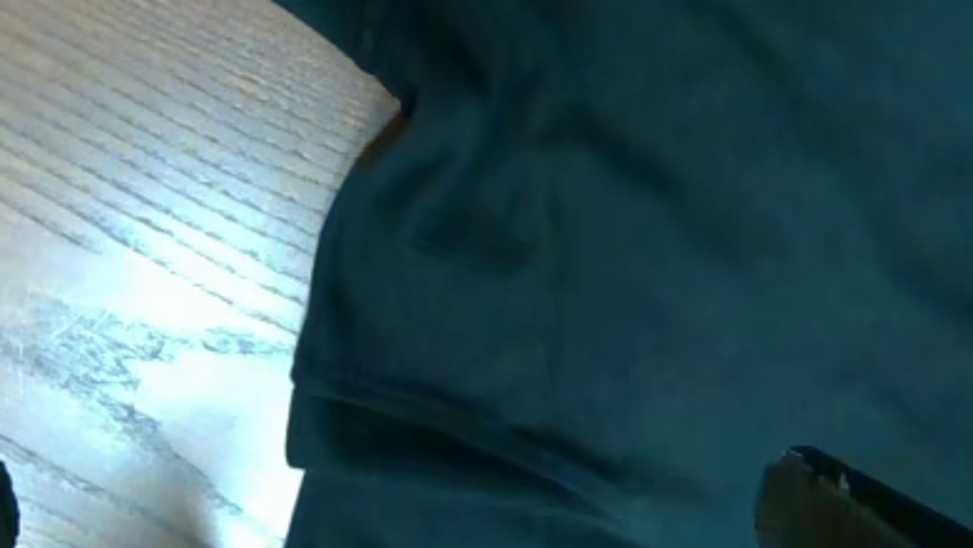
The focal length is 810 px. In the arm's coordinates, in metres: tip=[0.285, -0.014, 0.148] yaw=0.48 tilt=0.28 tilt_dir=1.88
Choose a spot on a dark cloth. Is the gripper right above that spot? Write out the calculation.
Dark cloth: pixel (750, 3)
Going straight down, the gripper lands at: (362, 226)
Offset right in the image: about 0.116 m
Offset up in the image: about 0.069 m
Image right, in the arm's axes = (cos(yaw), sin(yaw)) = (cos(0.48), sin(0.48)) = (0.887, 0.462)
Image up, in the arm's axes = (-sin(yaw), cos(yaw)) = (-0.462, 0.887)
Move = offset right * image right + offset up * image up = 0.116 * (0.887, 0.462) + 0.069 * (-0.462, 0.887) = (0.071, 0.115) m
Goal = tip + move = (0.285, -0.014) + (0.071, 0.115) = (0.356, 0.101) m
Length of the move = sqrt(0.071^2 + 0.115^2) = 0.135 m
Lined up (within 0.02 m)? 0.135 >= 0.02, so no
